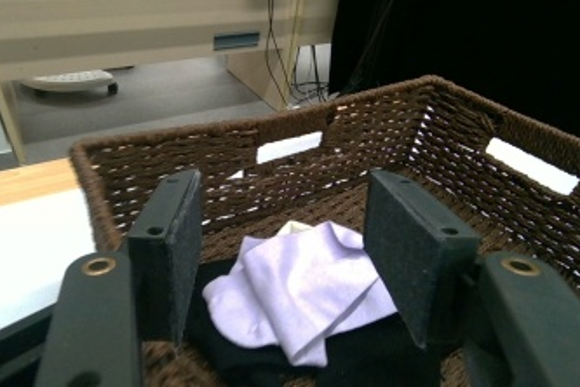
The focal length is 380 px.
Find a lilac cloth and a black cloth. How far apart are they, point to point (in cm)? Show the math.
Lilac cloth: at (302, 291), depth ≈ 27.8 cm
Black cloth: at (375, 358), depth ≈ 25.3 cm
Difference in the image plane ≈ 5.9 cm
Depth difference = 27.8 − 25.3 = 2.5 cm
Straight-line distance = √(difference in the image plane² + depth difference²) = √(5.9² + 2.5²) = 6.4 cm
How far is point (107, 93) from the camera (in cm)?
196.1
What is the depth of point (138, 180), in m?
0.301
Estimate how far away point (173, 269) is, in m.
0.074
